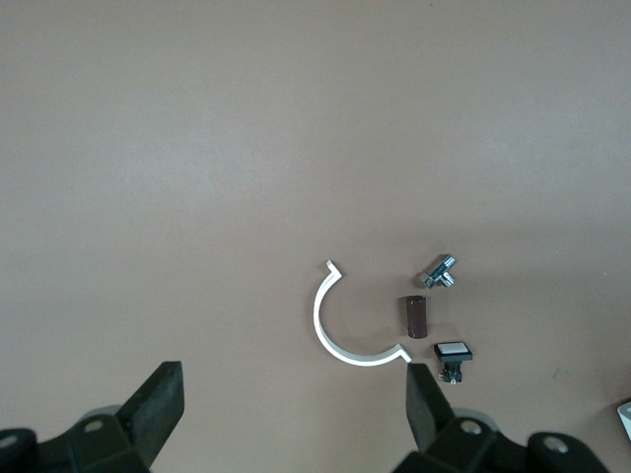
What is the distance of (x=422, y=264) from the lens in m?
0.596

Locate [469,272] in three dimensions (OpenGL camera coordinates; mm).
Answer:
(237, -50, -596)

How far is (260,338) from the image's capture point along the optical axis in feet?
2.012

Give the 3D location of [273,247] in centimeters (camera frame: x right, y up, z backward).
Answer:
(-7.0, -1.1, -59.5)

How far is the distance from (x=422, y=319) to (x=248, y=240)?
29.2cm

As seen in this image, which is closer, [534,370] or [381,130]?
[381,130]

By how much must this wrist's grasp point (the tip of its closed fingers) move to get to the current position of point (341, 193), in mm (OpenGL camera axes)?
(45, 134, -419)

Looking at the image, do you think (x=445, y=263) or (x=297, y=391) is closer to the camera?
(x=445, y=263)

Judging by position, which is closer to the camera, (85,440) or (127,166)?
(85,440)

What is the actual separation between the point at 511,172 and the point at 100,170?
62.7 cm

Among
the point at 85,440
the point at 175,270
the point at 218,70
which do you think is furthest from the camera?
the point at 175,270

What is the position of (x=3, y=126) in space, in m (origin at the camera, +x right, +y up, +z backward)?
(-0.477, 0.173, -0.574)

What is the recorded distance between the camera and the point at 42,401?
2.068 ft

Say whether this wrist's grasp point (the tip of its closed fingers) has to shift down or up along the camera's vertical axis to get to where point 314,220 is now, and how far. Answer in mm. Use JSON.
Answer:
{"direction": "up", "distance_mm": 94}

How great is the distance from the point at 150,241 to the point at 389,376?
439 millimetres

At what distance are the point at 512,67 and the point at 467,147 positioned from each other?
0.428ft

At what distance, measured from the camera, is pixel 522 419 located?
62.7cm

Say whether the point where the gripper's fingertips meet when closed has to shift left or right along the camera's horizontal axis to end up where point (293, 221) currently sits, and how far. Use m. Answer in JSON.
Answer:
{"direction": "left", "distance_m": 0.029}

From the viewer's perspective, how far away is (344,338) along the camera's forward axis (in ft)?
2.007

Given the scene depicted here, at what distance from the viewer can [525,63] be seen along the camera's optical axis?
55.6 cm

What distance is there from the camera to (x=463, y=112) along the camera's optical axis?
0.566 meters

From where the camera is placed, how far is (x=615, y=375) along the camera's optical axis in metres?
0.617

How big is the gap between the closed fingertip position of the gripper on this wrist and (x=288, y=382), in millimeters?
490

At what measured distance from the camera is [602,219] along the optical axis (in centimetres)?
58.4

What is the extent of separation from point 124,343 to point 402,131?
1.814 feet

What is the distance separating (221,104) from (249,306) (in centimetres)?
31.2

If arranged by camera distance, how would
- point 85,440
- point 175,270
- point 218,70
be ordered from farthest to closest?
1. point 175,270
2. point 218,70
3. point 85,440
